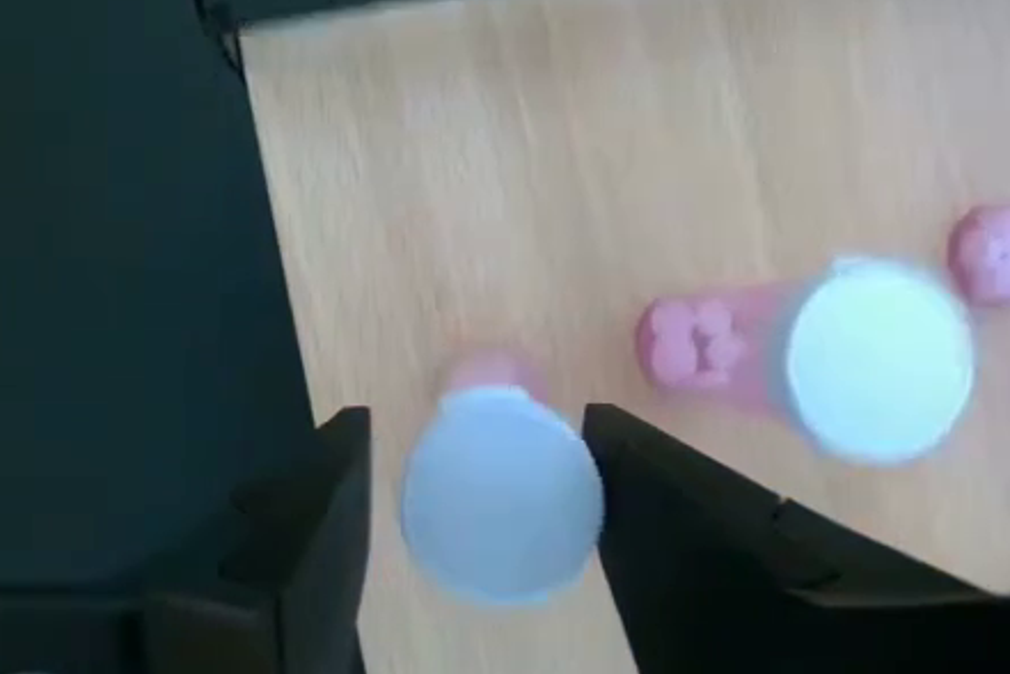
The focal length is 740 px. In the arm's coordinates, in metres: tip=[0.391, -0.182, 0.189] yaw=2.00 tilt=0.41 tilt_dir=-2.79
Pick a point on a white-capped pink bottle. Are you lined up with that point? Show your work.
White-capped pink bottle: at (505, 491)
Going straight down, the gripper lands at: (474, 433)
Gap right in the picture ≈ 0.001 m
Gap up in the picture ≈ -0.004 m
Picture right, in the arm's axes = (cos(yaw), sin(yaw)) = (cos(2.00), sin(2.00)) = (-0.416, 0.909)
Picture up, in the arm's axes = (-sin(yaw), cos(yaw)) = (-0.909, -0.416)
Move = gap right * picture right + gap up * picture up = 0.001 * (-0.416, 0.909) + (-0.004) * (-0.909, -0.416) = (0.003, 0.003) m
Goal = tip + move = (0.391, -0.182) + (0.003, 0.003) = (0.394, -0.179) m
Distance to move = sqrt(0.003^2 + 0.003^2) = 0.004 m
Lined up (within 0.02 m)? 0.004 < 0.02, so yes
